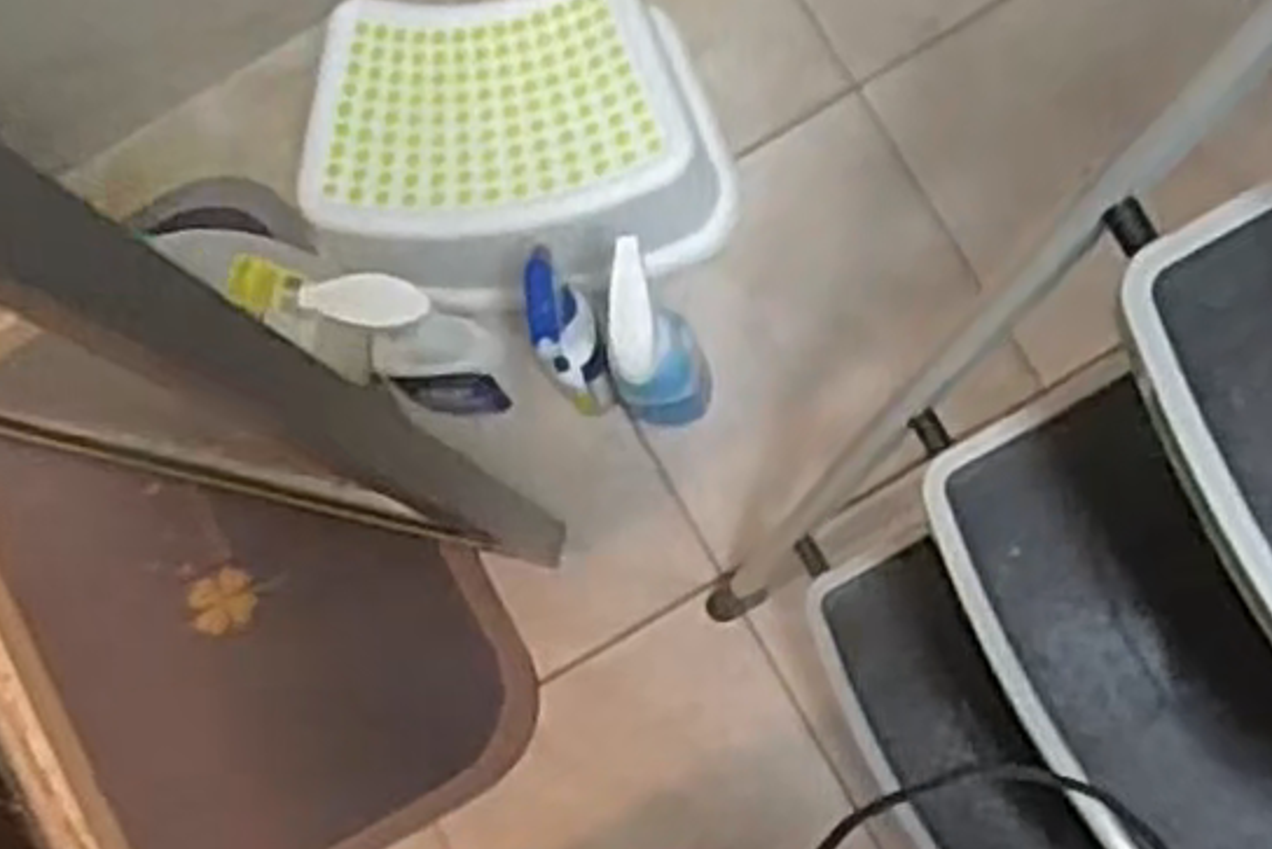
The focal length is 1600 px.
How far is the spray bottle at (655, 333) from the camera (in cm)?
123.1
